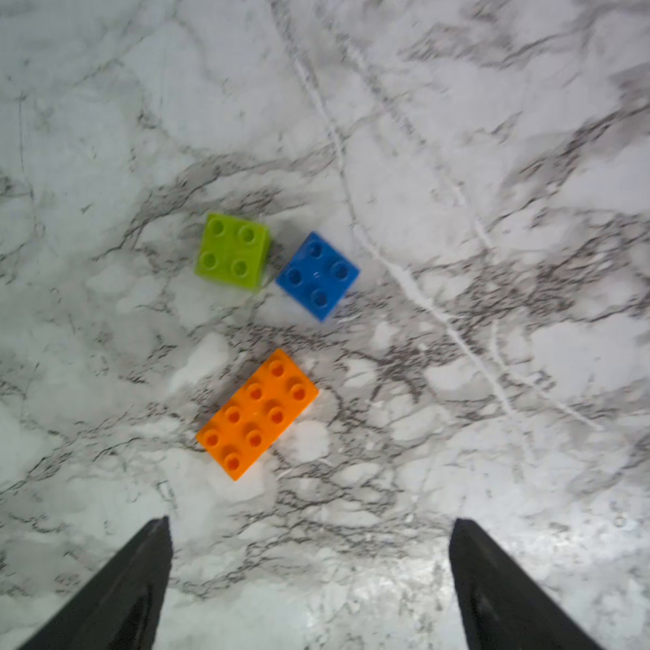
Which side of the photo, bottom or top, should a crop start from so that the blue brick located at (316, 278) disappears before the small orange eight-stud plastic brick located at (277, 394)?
top
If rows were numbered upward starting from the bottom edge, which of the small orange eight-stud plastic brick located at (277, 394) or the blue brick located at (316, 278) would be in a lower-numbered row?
the small orange eight-stud plastic brick
